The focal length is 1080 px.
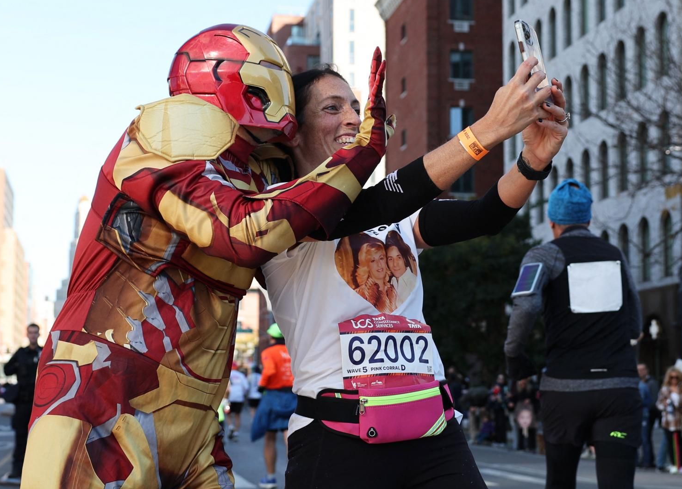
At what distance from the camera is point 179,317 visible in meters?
2.64

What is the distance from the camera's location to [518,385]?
5.66 meters

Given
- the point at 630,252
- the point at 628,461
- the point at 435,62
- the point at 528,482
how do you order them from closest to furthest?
1. the point at 628,461
2. the point at 528,482
3. the point at 630,252
4. the point at 435,62

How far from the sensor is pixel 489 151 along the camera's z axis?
8.72ft

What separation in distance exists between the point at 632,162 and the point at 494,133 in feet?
109

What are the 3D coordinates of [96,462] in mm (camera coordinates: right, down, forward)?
(-570, 508, 2524)

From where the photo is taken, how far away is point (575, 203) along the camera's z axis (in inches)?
224

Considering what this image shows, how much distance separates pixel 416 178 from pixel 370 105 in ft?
0.72

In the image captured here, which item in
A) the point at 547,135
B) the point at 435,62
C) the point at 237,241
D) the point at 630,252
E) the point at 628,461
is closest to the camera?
the point at 237,241

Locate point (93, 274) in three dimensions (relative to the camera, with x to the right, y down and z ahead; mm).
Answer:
(-606, 73, 2647)

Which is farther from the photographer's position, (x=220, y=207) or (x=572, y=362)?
(x=572, y=362)

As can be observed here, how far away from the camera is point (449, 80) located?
57130 mm

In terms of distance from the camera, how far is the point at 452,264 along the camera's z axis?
36243mm

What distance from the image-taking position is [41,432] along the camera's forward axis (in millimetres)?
2528

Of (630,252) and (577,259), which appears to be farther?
(630,252)

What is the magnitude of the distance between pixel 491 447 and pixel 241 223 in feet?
70.4

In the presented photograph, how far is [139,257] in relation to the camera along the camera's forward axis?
2.60 m

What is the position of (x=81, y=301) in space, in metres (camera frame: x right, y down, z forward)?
(-0.63, 0.14, 2.64)

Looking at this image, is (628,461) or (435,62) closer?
(628,461)

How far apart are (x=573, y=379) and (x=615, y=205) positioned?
33841mm

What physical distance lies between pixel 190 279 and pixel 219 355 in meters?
0.23

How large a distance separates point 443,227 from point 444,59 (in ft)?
181

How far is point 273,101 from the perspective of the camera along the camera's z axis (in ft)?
9.27
